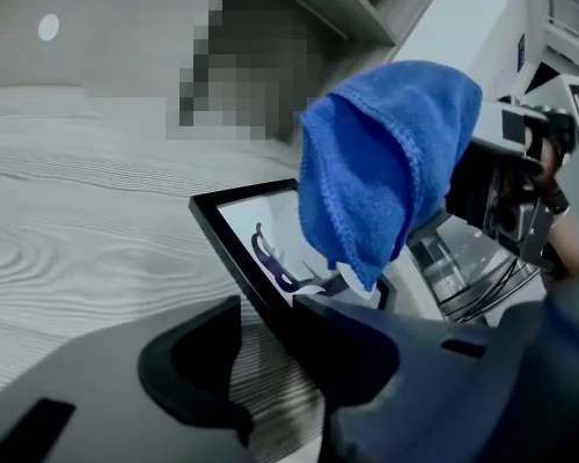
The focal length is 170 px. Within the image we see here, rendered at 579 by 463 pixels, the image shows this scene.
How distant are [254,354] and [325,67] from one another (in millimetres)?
465

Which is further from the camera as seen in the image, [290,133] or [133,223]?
[290,133]

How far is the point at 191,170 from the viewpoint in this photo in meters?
0.16

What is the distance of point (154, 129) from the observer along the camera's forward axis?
17.0 centimetres

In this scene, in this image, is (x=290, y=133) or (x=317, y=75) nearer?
(x=317, y=75)

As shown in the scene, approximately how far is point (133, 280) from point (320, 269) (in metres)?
0.14

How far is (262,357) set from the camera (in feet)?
0.31

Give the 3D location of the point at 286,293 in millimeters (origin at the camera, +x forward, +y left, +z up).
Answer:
(125, 2, -45)

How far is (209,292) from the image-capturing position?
10.3cm

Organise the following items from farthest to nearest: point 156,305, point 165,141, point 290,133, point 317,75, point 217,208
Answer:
point 290,133, point 317,75, point 165,141, point 217,208, point 156,305

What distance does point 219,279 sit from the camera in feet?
0.37

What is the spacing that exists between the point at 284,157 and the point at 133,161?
0.805 ft

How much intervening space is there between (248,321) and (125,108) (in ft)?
1.12

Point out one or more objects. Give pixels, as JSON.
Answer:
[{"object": "cloth", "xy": [385, 157]}]

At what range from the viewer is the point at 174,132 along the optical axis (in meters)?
0.18

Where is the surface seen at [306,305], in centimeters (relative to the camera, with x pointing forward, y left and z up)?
(8.8, -0.9, -3.8)

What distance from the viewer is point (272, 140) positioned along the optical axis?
1.119 ft

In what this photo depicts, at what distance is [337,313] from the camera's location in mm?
72
